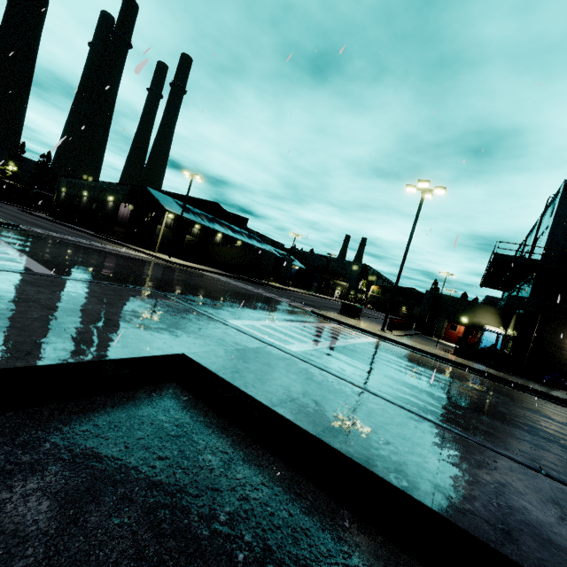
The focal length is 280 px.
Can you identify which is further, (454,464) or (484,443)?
(484,443)

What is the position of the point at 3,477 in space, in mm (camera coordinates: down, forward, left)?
(1516, 2221, 2196)

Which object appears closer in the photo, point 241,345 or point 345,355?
point 241,345

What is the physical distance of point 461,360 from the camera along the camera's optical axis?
1589 centimetres

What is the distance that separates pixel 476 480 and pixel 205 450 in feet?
10.4

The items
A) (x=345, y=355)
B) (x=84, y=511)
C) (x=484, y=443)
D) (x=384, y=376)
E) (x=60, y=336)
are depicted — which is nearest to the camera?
(x=84, y=511)

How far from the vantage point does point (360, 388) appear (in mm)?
5508

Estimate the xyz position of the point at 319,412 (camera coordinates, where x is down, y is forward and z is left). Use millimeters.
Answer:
(1784, 3924, -497)

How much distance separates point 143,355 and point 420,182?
1897cm

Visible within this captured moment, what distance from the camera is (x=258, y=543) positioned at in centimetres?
229

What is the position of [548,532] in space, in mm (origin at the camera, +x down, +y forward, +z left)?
(2431, 2773, -2596)

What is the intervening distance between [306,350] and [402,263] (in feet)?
43.0

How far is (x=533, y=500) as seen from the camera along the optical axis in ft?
10.8

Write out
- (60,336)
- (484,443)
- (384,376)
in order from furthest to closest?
(384,376)
(484,443)
(60,336)

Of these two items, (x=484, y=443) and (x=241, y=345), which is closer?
(x=484, y=443)

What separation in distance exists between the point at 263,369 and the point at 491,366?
1725cm

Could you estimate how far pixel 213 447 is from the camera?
129 inches

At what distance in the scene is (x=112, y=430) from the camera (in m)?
3.09

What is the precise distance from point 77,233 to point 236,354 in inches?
1426

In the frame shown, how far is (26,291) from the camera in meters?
5.44

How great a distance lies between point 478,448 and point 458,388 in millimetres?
6030

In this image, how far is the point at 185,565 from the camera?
1978 millimetres

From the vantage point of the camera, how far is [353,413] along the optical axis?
424cm
